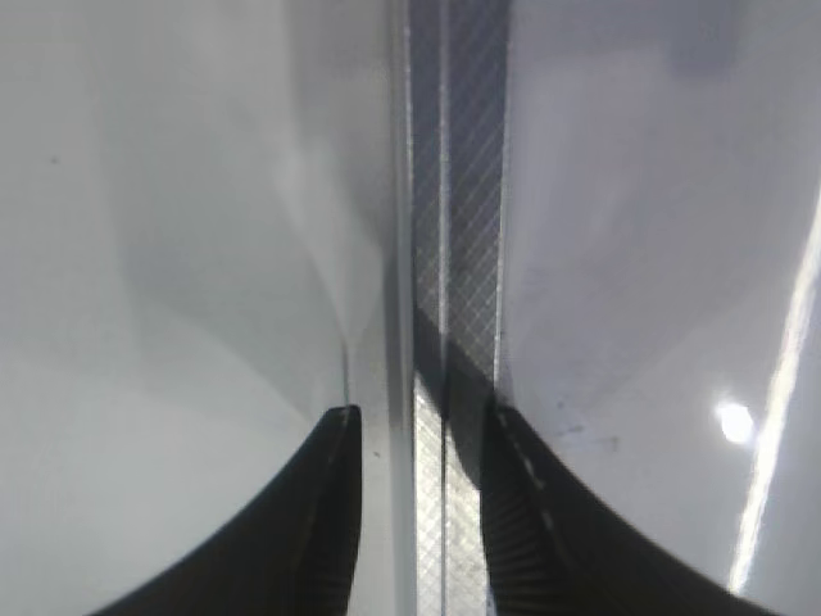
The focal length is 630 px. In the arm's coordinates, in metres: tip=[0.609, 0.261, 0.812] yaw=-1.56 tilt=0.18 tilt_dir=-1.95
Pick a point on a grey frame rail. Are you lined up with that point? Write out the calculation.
Grey frame rail: pixel (403, 282)
Where the gripper would land: (411, 423)
Offset right in the picture ~ -0.002 m
Offset up in the picture ~ 0.032 m
Picture right, in the arm's axes = (cos(yaw), sin(yaw)) = (cos(-1.56), sin(-1.56)) = (0.011, -1.000)
Picture up, in the arm's axes = (-sin(yaw), cos(yaw)) = (1.000, 0.011)
Move = offset right * picture right + offset up * picture up = -0.002 * (0.011, -1.000) + 0.032 * (1.000, 0.011) = (0.032, 0.002) m
Target = tip + move = (0.609, 0.261) + (0.032, 0.002) = (0.641, 0.263) m
Distance to move = sqrt(0.032**2 + 0.002**2) = 0.032 m
Lined up (within 0.02 m)? 0.032 >= 0.02, so no
